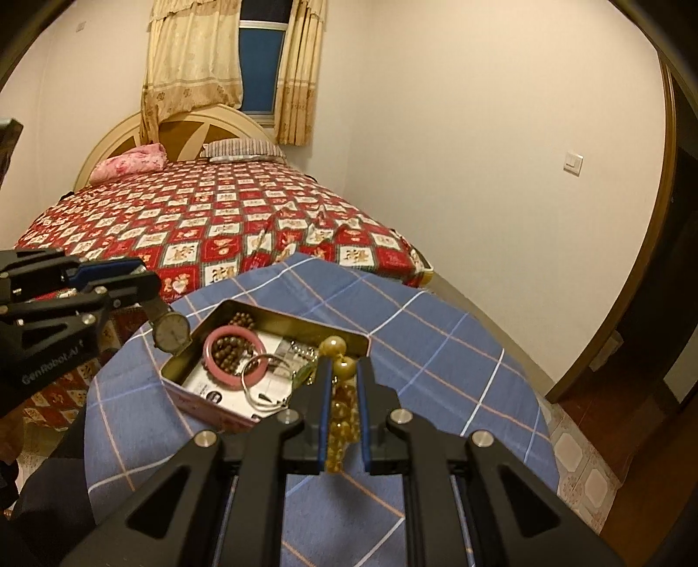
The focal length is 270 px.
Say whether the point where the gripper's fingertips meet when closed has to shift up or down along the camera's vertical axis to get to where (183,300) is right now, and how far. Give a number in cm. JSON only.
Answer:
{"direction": "up", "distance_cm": 3.2}

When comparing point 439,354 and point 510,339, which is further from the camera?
point 510,339

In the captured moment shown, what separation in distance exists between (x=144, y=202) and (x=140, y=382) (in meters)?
0.925

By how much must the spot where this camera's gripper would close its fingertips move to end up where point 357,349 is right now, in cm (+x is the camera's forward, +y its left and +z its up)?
(20.1, -2.0, -2.8)

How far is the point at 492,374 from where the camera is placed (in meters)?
0.333

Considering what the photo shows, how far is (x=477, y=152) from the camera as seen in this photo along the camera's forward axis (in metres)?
1.177

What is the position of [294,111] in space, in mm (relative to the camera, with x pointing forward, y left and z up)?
(1839, 389, 1569)

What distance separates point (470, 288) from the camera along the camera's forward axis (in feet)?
4.743

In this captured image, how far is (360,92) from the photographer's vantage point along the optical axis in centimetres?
193.0

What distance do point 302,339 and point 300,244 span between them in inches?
11.14

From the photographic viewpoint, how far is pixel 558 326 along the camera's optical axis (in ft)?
3.137

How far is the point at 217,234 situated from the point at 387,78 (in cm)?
202.6

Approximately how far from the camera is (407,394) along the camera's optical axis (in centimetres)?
30.3

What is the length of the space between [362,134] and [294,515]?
2519 mm

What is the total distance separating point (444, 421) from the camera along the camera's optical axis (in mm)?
273

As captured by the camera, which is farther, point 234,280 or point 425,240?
point 425,240

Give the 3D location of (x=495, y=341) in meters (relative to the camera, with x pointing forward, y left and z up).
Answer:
(0.394, -0.262, -0.074)

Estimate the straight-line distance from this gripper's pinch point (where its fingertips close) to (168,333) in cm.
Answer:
13.2

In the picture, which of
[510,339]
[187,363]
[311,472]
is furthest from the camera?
[510,339]

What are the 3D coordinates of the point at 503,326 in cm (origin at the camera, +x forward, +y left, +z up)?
(126.4, -89.2, -16.1)

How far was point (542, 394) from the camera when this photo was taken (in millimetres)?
1038

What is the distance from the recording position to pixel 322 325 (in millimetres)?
322

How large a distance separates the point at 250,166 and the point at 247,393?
1.626 metres

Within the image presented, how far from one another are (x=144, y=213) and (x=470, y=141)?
5.264ft

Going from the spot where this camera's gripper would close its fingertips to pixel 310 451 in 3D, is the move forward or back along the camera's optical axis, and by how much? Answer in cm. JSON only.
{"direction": "back", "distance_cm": 6.3}

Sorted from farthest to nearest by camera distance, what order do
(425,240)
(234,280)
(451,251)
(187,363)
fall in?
1. (425,240)
2. (451,251)
3. (234,280)
4. (187,363)

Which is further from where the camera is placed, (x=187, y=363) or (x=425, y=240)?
(x=425, y=240)
